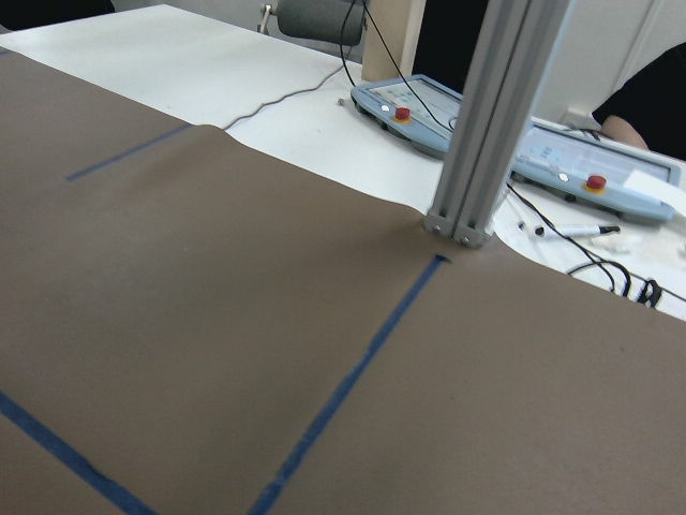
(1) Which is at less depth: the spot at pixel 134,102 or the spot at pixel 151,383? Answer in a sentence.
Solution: Measured from the camera, the closer of the spot at pixel 134,102 and the spot at pixel 151,383 is the spot at pixel 151,383.
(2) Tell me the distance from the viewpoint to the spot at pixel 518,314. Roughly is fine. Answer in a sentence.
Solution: In this image, the depth of the spot at pixel 518,314 is roughly 46cm.
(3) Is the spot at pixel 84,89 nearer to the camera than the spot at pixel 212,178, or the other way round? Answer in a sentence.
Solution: Looking at the spot at pixel 212,178 and the spot at pixel 84,89, what sits nearer the lens is the spot at pixel 212,178.
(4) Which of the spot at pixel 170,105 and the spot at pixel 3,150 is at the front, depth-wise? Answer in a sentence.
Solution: Between the spot at pixel 170,105 and the spot at pixel 3,150, the lens is nearest to the spot at pixel 3,150.
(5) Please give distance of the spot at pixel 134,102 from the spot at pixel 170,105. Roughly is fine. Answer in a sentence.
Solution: As the crow flies, the spot at pixel 134,102 to the spot at pixel 170,105 is 24cm.
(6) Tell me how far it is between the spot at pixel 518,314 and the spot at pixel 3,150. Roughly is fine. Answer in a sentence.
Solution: Measured in 3D, the distance from the spot at pixel 518,314 to the spot at pixel 3,150 is 59cm.
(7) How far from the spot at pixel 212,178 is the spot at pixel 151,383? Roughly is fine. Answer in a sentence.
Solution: The spot at pixel 151,383 and the spot at pixel 212,178 sit about 28cm from each other.
